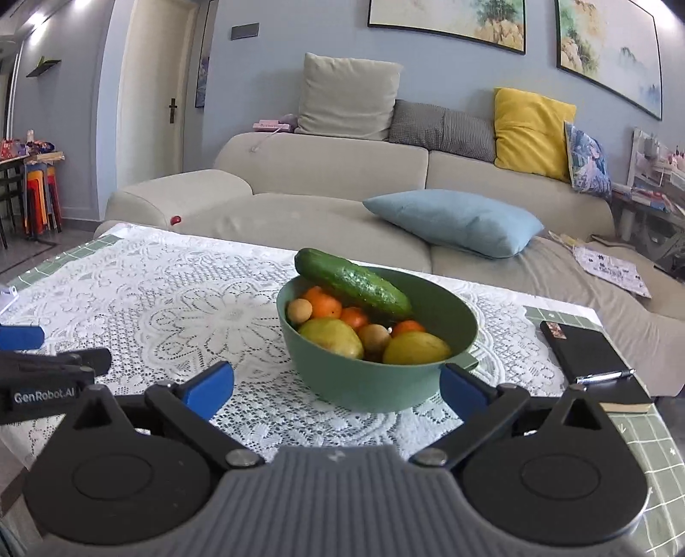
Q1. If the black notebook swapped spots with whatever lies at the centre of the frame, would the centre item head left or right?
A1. right

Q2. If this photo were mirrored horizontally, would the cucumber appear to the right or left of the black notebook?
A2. right

